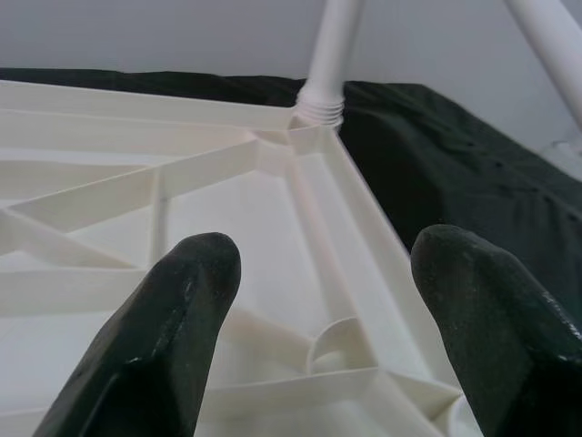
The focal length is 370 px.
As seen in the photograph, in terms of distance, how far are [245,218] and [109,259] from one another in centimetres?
10.2

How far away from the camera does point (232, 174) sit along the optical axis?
318mm

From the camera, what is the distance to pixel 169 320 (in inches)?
2.39

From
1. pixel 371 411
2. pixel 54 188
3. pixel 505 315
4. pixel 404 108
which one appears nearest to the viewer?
pixel 505 315

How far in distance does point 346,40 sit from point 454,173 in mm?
184

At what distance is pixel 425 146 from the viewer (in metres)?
0.448

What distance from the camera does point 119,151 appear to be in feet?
1.015

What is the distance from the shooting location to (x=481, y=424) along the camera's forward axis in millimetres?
72

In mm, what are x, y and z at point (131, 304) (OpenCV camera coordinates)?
(-28, 15, 64)

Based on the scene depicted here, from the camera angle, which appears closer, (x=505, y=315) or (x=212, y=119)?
(x=505, y=315)

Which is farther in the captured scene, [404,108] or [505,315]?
[404,108]

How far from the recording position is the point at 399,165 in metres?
0.397

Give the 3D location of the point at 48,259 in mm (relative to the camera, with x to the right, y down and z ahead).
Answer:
(-141, 24, 213)

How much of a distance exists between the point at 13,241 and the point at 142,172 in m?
0.088

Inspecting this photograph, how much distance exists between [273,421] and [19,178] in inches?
8.79

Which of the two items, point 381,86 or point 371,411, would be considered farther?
point 381,86

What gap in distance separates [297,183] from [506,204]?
22.5 centimetres

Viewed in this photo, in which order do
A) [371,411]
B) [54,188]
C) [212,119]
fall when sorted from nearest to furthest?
[371,411] → [54,188] → [212,119]

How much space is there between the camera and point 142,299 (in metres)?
0.065

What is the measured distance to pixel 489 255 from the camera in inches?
2.94

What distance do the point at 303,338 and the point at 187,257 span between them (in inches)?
4.79

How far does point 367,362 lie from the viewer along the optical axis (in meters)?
0.177

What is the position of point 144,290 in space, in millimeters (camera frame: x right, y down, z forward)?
(-27, 13, 67)
